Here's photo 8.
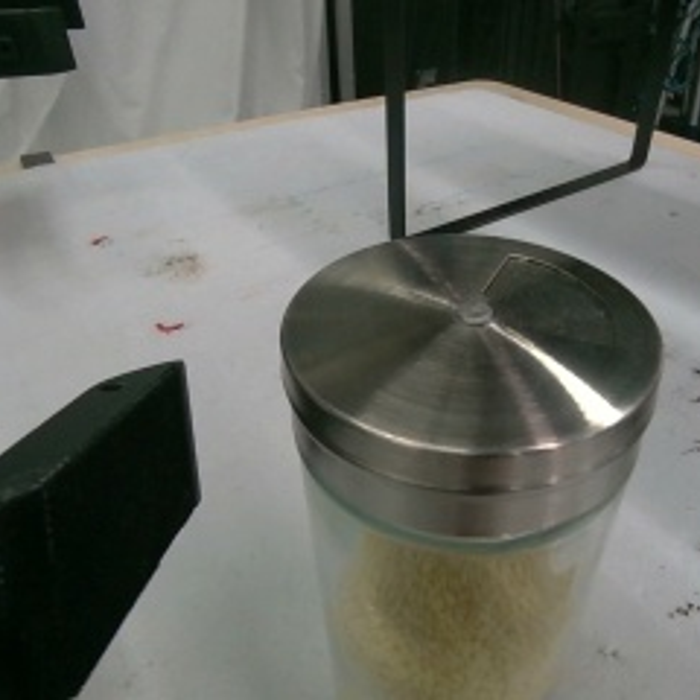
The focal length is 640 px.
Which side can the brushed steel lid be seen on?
right
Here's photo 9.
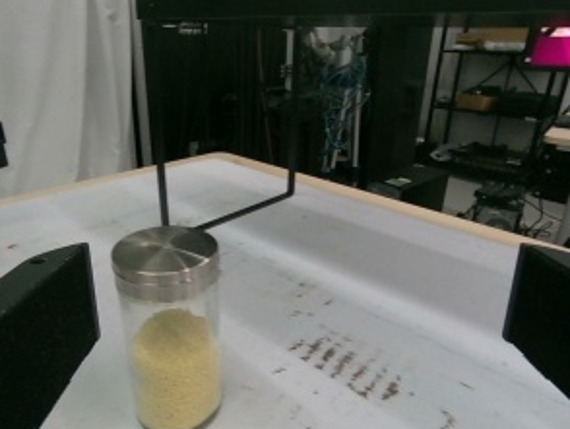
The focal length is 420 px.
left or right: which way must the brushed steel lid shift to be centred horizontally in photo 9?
right
